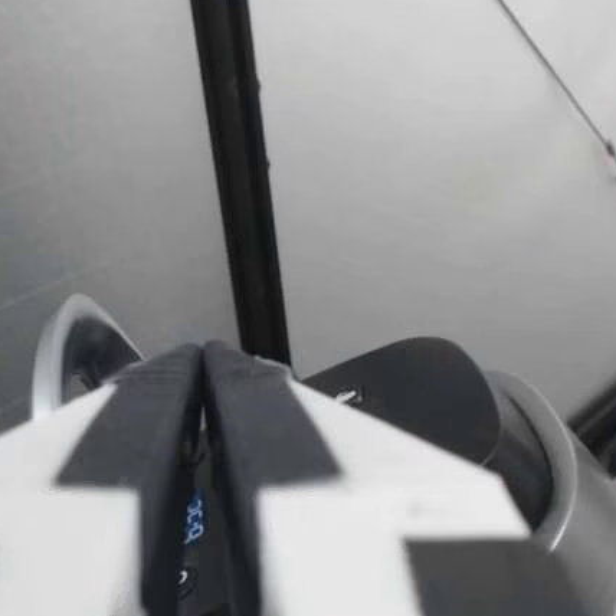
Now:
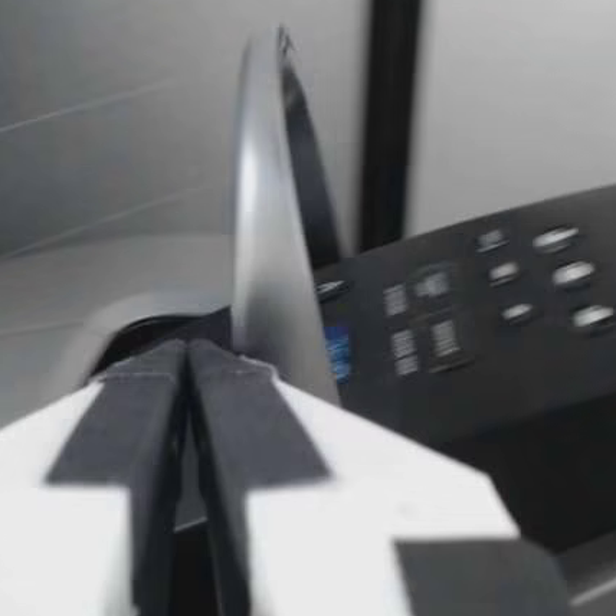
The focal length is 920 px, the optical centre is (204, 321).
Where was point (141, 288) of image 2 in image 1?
hidden
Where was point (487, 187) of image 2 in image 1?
[361, 321]
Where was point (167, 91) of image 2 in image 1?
[67, 284]
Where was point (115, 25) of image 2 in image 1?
[16, 238]
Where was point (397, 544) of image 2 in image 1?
on the gripper
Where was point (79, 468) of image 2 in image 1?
on the gripper
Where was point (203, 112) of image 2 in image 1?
[101, 296]
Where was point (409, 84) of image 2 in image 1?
[276, 248]
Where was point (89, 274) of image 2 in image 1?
hidden
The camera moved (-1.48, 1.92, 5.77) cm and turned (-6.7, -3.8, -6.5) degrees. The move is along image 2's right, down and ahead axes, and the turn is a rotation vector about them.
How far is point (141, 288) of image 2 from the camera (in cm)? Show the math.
Match in image 1: hidden, so can't triangulate
Depth by eye ≈ 29.0 cm
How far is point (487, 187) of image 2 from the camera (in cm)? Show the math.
Match in image 1: (361, 321)
Lens distortion: small
With the camera's turn undone = (361, 321) rotated by (6.7, 3.8, 6.5) degrees = (431, 234)
Disparity in x = 431 - 487 = -56 px
Pixels from centre = 431 - 204 = 227 px
Depth = (focal length * move right - pixels from centre * move ahead) / disparity = (920 * (-1.48) - 227 * 5.77) / (-56) = (-1361.6 - 1309.79) / (-56) = -2671.39 / (-56) = 47.7 cm
